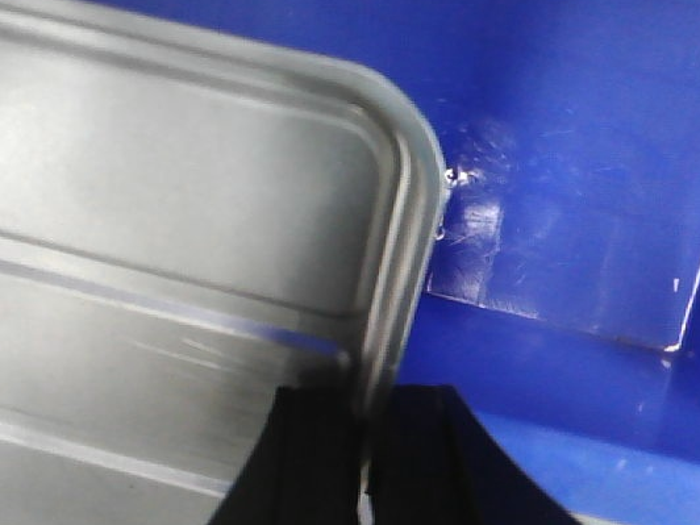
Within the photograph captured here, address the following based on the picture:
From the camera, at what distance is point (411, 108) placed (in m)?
0.10

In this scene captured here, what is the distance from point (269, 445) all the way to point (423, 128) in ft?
0.17

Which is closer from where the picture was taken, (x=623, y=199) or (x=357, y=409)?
(x=357, y=409)

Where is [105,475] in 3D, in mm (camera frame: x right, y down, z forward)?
(-48, 42, 131)

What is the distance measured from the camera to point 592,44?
300 millimetres

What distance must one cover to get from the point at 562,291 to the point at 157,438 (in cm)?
22.8

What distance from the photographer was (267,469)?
3.39 inches

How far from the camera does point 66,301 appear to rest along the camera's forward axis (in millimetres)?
121

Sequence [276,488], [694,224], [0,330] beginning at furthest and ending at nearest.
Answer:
[694,224] > [0,330] > [276,488]

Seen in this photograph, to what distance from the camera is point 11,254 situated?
121 mm

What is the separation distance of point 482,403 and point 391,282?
63 millimetres

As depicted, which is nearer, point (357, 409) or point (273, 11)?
point (357, 409)

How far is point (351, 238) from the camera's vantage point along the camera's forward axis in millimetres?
113

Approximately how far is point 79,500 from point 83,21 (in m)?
0.09

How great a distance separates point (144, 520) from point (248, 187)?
2.82 inches

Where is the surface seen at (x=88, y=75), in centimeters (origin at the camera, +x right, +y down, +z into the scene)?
(-4.5, -3.2, 11.4)

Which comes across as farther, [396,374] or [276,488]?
[396,374]

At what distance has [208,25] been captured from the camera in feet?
1.03

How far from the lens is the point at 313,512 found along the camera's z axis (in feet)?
0.26

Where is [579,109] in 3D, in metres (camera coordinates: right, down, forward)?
(0.106, -0.071, 0.301)

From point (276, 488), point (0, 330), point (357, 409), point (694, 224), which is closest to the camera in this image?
point (276, 488)

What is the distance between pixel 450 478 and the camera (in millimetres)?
88
